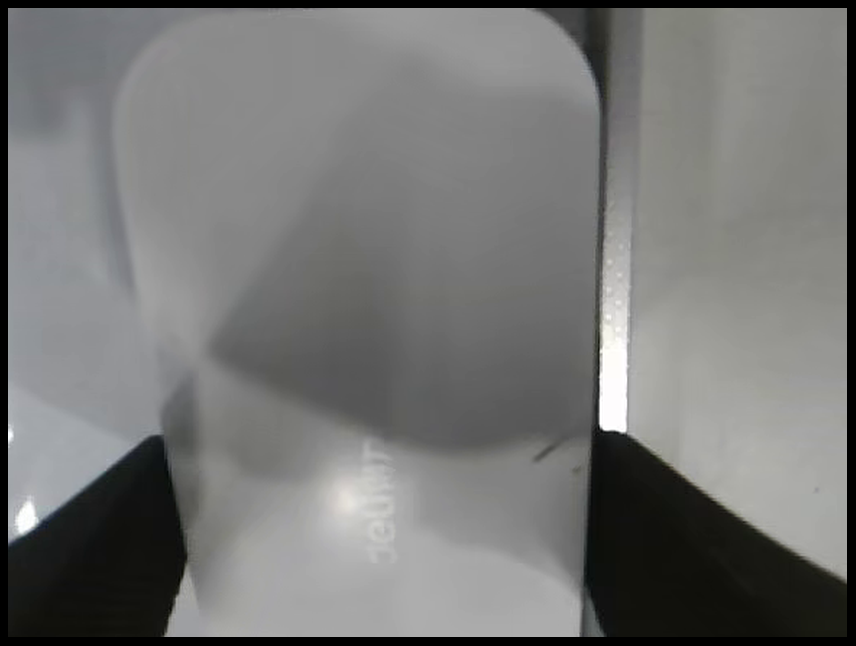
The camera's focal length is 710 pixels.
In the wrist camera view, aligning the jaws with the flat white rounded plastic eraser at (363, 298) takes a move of 0.2 cm left and 3.9 cm up.
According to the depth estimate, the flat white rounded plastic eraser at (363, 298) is 9.3 cm from the camera.
